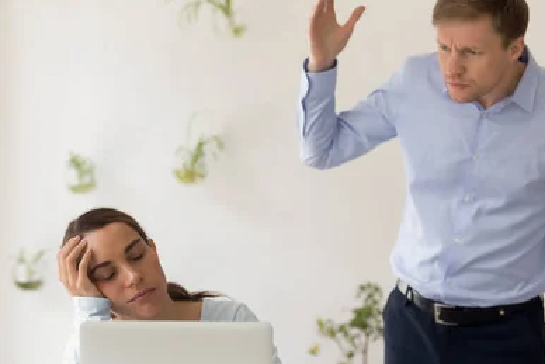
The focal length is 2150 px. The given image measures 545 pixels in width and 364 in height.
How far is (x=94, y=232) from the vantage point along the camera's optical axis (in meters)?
3.77

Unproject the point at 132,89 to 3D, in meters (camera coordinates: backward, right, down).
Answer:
(-7.39, -0.48, -0.32)

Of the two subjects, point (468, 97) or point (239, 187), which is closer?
point (468, 97)

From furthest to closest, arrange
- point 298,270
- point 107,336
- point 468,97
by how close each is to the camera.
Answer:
point 298,270
point 468,97
point 107,336

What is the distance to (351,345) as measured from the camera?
23.3 ft

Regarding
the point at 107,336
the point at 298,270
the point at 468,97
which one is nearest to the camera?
the point at 107,336

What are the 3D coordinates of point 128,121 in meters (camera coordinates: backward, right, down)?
(-7.38, -0.49, -0.21)

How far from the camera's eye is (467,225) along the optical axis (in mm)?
4077

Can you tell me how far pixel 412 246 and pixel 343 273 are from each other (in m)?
3.04

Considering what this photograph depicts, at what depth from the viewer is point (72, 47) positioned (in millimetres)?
7439

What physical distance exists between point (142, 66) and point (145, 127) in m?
0.21

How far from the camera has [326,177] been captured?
7.28 metres

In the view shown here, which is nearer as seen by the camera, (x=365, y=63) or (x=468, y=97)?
(x=468, y=97)

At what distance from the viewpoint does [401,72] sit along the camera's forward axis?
169 inches

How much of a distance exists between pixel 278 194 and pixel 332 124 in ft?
10.1

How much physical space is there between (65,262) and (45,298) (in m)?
3.94

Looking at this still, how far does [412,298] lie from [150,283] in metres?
0.64

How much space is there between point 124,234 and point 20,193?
3.67 m

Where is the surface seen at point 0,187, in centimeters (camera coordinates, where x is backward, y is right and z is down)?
(-737, -93, 2)

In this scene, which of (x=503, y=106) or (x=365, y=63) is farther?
(x=365, y=63)

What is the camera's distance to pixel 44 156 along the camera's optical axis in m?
7.38

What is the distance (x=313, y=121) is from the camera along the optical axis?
4196 mm

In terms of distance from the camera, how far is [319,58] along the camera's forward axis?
4.00 meters
